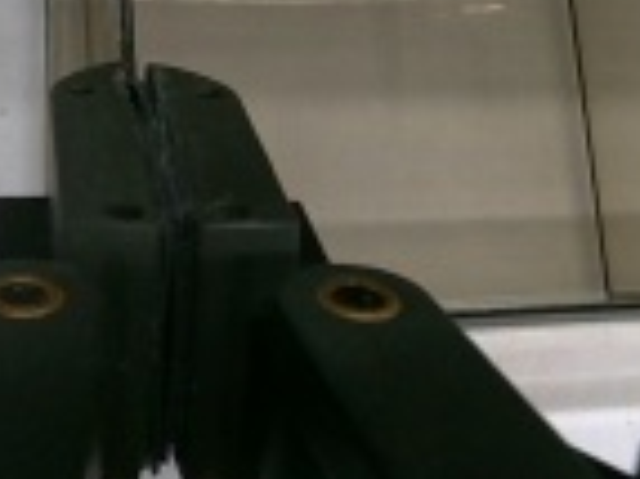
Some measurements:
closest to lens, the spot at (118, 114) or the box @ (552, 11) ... The spot at (118, 114).
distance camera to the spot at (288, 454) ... 3.0 in.
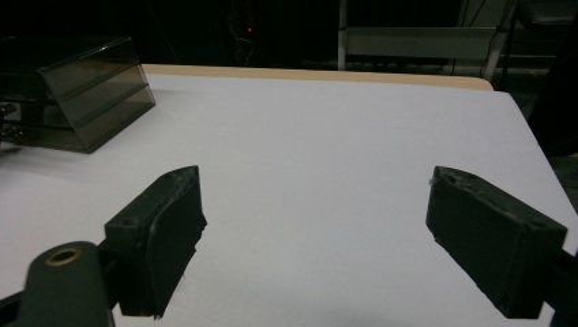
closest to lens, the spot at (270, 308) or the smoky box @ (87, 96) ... The spot at (270, 308).
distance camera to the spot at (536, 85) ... 68.1 in.
